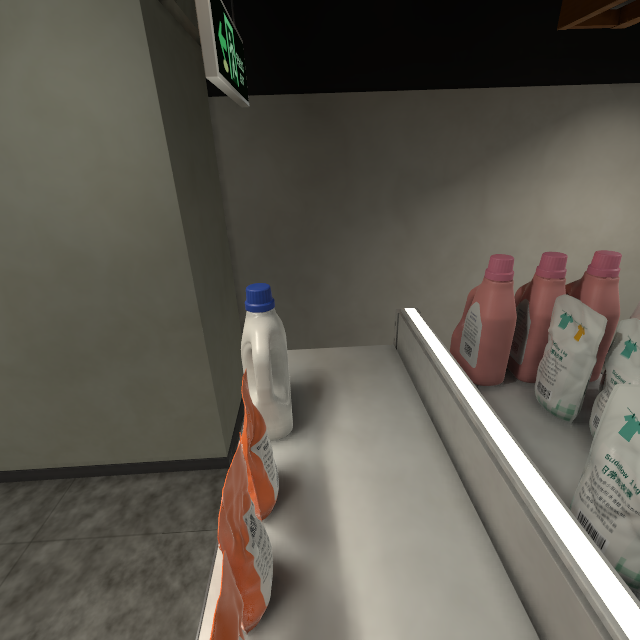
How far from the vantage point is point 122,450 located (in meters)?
2.469

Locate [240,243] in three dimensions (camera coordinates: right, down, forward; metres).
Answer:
(-0.660, -0.635, 2.959)

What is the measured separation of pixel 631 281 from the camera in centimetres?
327.8

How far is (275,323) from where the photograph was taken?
0.736 meters

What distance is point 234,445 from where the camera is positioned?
2.737 metres

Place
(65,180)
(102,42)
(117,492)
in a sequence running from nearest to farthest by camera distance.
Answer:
(102,42)
(65,180)
(117,492)

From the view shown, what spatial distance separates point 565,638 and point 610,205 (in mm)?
3612

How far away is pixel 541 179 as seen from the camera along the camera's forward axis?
286.4cm

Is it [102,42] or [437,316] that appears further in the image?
[437,316]

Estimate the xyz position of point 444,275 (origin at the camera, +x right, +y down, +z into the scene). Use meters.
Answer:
(1.105, -0.395, 3.165)

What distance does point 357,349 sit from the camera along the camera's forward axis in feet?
3.535

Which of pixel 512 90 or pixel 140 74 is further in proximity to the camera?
pixel 512 90

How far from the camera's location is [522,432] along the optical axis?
2.612 ft

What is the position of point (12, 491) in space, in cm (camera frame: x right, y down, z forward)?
(-211.7, 118.0, 245.3)

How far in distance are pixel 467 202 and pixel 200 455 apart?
9.300ft

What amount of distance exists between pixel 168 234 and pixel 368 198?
5.340 feet

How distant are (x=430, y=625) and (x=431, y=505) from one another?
0.568 feet

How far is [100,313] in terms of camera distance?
2.043 metres

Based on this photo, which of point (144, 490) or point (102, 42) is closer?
point (102, 42)

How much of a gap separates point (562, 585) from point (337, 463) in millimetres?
373

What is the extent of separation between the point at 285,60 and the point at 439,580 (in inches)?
116.33

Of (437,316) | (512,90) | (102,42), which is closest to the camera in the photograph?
(102,42)

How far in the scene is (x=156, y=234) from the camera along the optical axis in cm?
187.5
